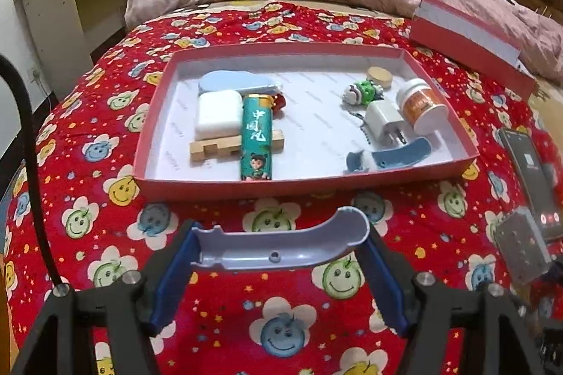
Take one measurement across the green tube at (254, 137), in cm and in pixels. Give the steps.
Actual span ≈ 2.3 cm
Opposite edges: (241, 137), (271, 137)
Span in pixels = 271 − 241 = 30 px
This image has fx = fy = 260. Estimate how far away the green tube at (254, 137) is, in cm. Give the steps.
Distance from the camera = focal length × actual span / span in pixels = 260 × 2.3 / 30 = 19.9 cm
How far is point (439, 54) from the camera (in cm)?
38.6
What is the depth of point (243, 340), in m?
0.13
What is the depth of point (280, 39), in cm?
35.0
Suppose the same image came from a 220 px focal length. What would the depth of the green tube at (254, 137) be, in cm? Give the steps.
Distance from the camera = focal length × actual span / span in pixels = 220 × 2.3 / 30 = 16.9 cm
